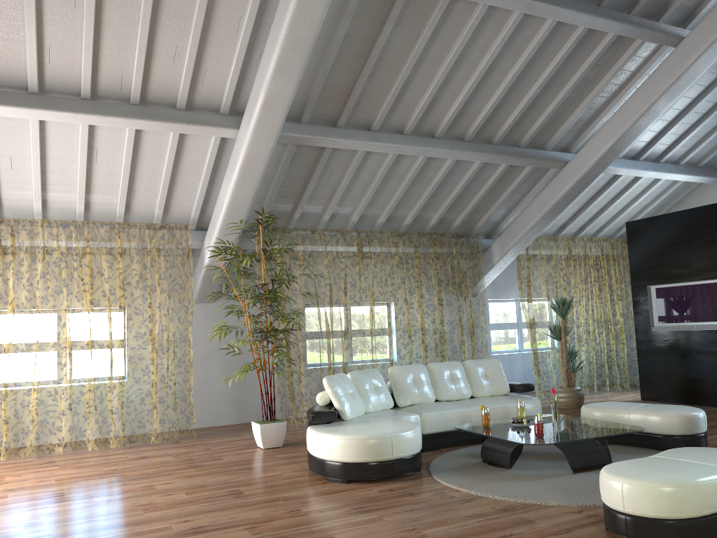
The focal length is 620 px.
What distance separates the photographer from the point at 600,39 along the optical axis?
6.73 metres

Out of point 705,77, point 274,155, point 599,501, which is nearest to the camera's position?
point 599,501

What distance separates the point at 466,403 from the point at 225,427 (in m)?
3.41

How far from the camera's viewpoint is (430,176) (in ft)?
26.7

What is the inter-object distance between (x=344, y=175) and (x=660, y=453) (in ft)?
16.1

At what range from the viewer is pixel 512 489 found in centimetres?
441

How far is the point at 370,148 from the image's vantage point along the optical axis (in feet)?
22.8

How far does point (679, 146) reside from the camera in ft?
29.0

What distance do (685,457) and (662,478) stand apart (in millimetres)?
525

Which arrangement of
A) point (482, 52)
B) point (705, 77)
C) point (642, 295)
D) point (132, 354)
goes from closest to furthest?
point (482, 52)
point (705, 77)
point (642, 295)
point (132, 354)

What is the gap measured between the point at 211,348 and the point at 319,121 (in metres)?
3.49

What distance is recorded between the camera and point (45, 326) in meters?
13.5

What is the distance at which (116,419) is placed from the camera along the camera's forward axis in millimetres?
12808

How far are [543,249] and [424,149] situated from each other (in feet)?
28.5

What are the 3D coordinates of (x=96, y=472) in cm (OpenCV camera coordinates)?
(-240, 187, 570)

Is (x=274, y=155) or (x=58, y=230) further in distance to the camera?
(x=58, y=230)

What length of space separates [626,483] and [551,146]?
5.63 metres

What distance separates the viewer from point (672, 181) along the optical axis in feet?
32.0

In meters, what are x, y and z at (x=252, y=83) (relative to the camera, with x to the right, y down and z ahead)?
(-1.05, -1.82, 6.12)

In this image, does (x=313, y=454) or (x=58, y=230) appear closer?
(x=313, y=454)

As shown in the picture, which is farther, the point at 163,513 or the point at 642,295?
the point at 642,295

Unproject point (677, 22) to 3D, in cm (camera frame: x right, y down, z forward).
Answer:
(348, -269, 678)

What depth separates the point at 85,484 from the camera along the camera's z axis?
5.24m
